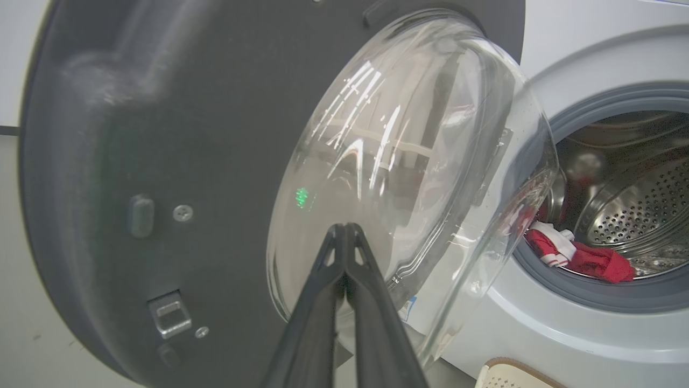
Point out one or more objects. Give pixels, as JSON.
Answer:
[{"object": "wide-open washing machine door", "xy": [215, 161]}]

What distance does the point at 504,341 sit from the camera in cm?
48.6

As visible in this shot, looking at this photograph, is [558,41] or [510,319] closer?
[558,41]

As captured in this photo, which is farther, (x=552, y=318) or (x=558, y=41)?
(x=552, y=318)

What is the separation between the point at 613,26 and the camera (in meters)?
0.284

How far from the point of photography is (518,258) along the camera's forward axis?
441mm

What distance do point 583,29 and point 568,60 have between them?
0.036 m

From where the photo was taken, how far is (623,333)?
386mm

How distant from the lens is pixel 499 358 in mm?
490

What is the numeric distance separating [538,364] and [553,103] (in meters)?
0.455

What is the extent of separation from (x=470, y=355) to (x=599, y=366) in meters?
0.213

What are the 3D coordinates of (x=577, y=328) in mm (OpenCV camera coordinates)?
(393, 235, 423)

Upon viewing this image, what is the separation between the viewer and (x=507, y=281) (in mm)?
468

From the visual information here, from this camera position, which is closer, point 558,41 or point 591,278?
point 558,41

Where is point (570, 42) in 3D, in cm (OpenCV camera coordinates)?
(27.8, -18.0, 30.6)

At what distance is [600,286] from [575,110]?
0.292m

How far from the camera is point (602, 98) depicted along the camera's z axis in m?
0.319

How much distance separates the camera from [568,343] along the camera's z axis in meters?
0.425
